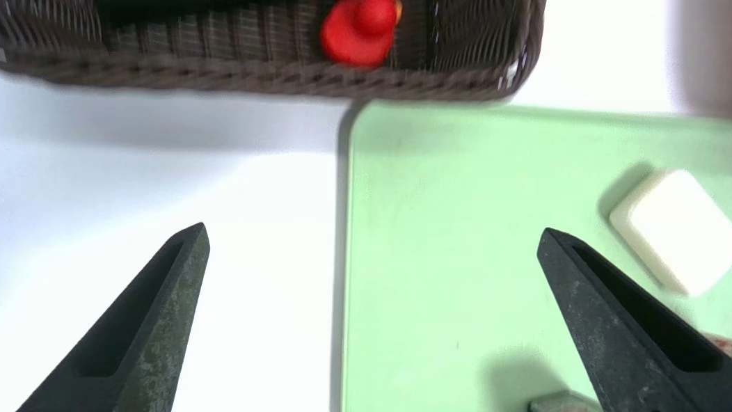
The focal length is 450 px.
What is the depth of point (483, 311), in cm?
33.8
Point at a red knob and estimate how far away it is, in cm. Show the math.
Pixel: (357, 32)
Opposite edges: (320, 34), (394, 34)
Apparent size = 394 - 320 = 74 px
Physical size ≈ 4.8 cm
Distance from the camera = focal length · physical size / apparent size = 450 · 4.8 / 74 = 29.2 cm
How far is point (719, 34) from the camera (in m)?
0.363
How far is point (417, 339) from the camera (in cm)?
33.3
